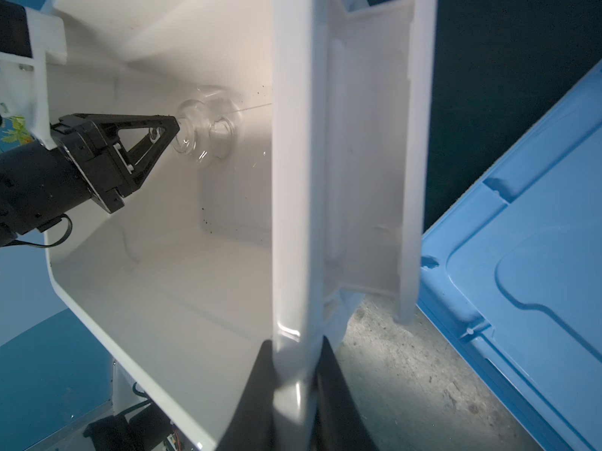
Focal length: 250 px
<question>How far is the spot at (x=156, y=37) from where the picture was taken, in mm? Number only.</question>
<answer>202</answer>
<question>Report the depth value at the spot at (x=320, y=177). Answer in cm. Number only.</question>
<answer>6.8</answer>
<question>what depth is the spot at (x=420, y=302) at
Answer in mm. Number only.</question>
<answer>208</answer>
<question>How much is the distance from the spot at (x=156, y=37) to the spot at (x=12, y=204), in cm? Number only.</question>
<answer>16.2</answer>
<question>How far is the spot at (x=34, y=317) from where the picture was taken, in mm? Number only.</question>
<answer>538</answer>
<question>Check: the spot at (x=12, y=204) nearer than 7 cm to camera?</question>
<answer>No</answer>
